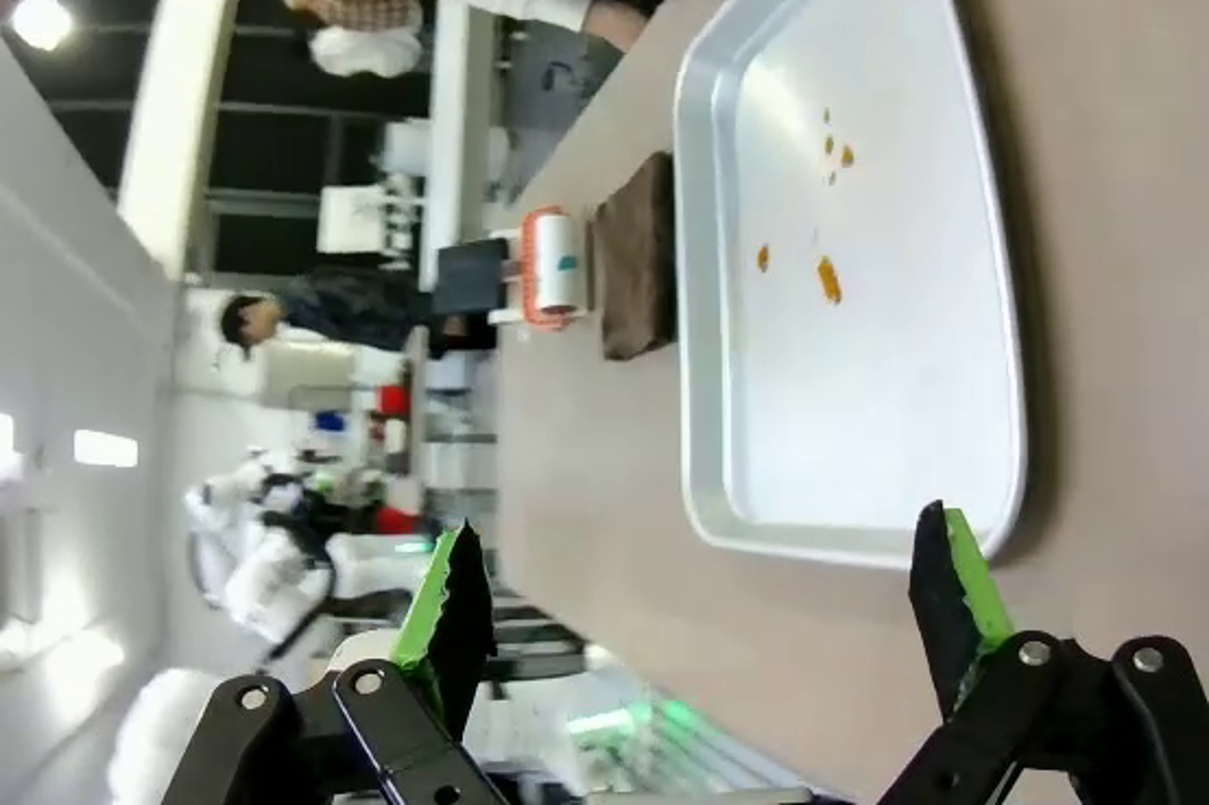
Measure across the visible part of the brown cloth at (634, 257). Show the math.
Real size ~ 16.4 cm
Edges: (633, 176), (637, 355)
Size in pixels = sqrt((637 - 633)**2 + (355 - 176)**2) = 179 px
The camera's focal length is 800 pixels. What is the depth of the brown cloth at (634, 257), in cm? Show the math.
Distance from the camera = focal length * real size / size in pixels = 800 * 16.4 / 179 = 73.3 cm
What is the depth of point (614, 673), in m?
1.01
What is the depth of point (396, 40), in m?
5.59
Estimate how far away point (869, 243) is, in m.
0.39
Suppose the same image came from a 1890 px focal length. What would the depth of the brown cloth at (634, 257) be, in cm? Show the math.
Distance from the camera = focal length * real size / size in pixels = 1890 * 16.4 / 179 = 173.2 cm
